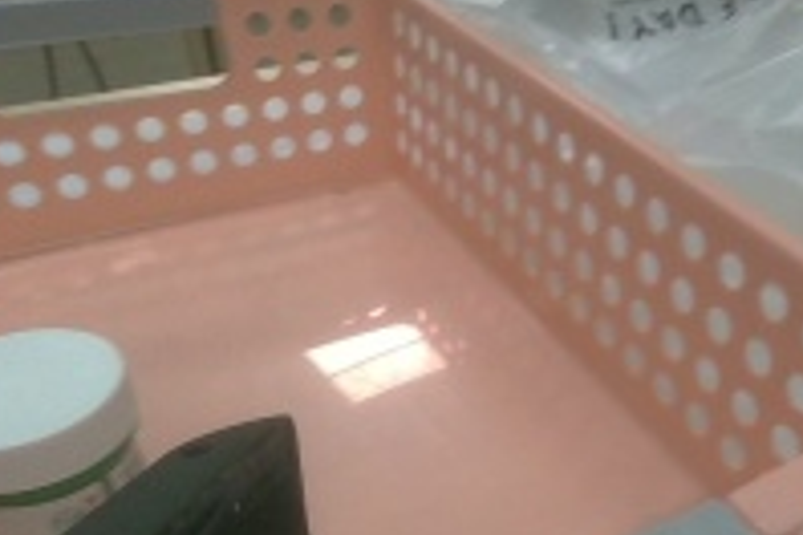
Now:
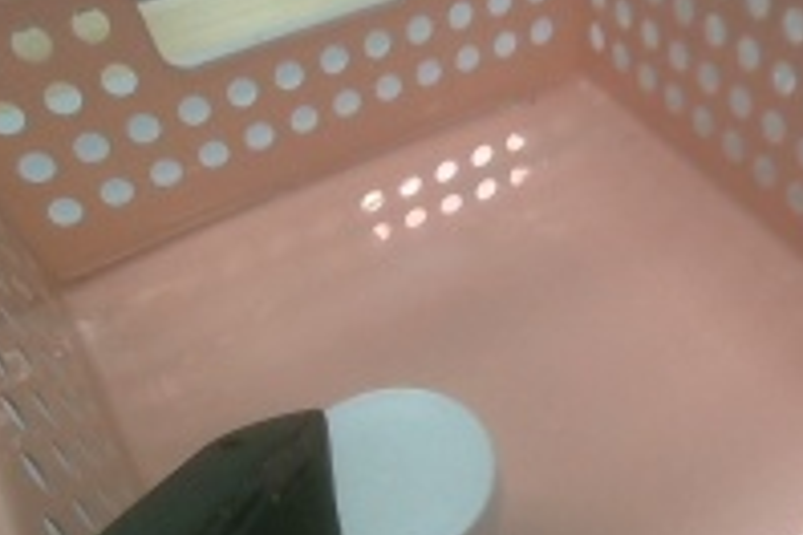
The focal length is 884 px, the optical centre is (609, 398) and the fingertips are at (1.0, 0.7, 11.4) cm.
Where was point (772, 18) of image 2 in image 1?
[524, 123]
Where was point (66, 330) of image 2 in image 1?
out of view
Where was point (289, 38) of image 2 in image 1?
[108, 105]
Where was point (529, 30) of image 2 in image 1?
[343, 131]
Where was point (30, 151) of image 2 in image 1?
out of view
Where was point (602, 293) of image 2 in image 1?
[357, 339]
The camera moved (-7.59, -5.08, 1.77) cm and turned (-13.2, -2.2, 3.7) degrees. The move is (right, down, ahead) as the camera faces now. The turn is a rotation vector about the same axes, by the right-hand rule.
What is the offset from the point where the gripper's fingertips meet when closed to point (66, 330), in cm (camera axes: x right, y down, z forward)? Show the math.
Match in image 1: out of view, so can't triangulate
Depth: about 24.6 cm
Right of the camera = (x - centre x) * depth / focal length = (66 - 609) * 24.6 / 884 = -15.1 cm
Down from the camera = (y - centre y) * depth / focal length = (330 - 398) * 24.6 / 884 = -1.9 cm
From the fingertips = (right, down, depth) - fingertips = (-15.1, -1.9, 24.6) - (1.0, 0.7, 11.4) = (-16.1, -2.6, 13.2) cm
Between the fingers? no
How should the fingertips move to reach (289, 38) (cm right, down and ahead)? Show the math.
Match in image 1: (108, 105)
Lens distortion: small
With the camera's turn undone = (108, 105) rotated by (13.2, 2.2, -3.7) degrees = (76, -98)
Shift in x = 76 - 289 = -213 px
Pixels from centre = 76 - 609 = -533 px
Depth = (focal length * move right - pixels from centre * move ahead) / shift = (884 * (-7.59) - (-533) * 1.77) / (-213) = (-6709.56 - (-943.41)) / (-213) = -5766.15 / (-213) = 27.1 cm
Right of the camera = (x - centre x) * depth / focal length = (289 - 609) * 27.1 / 884 = -9.8 cm
Down from the camera = (y - centre y) * depth / focal length = (38 - 398) * 27.1 / 884 = -11.0 cm
From the fingertips = (right, down, depth) - fingertips = (-9.8, -11.0, 27.1) - (1.0, 0.7, 11.4) = (-10.8, -11.7, 15.7) cm
Between the fingers? no
